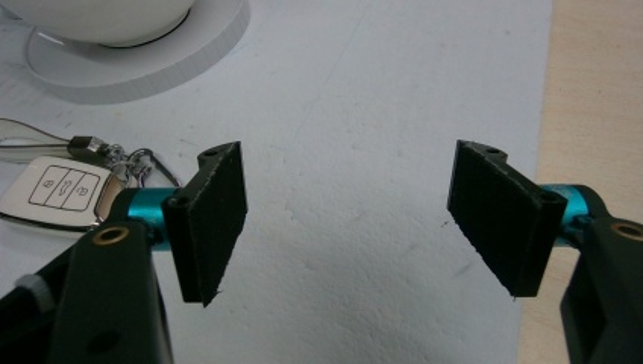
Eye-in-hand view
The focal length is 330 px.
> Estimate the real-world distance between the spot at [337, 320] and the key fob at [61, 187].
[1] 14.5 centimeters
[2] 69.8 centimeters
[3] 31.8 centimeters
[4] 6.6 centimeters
[1]
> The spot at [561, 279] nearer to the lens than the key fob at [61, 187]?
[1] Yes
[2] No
[1]
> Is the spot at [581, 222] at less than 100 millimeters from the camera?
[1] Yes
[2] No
[1]
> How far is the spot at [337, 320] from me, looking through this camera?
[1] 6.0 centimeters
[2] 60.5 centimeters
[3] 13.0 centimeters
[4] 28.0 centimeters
[3]
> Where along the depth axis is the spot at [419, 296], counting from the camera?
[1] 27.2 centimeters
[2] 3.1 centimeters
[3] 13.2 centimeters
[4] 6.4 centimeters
[3]
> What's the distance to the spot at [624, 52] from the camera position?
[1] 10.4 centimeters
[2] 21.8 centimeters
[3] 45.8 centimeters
[2]
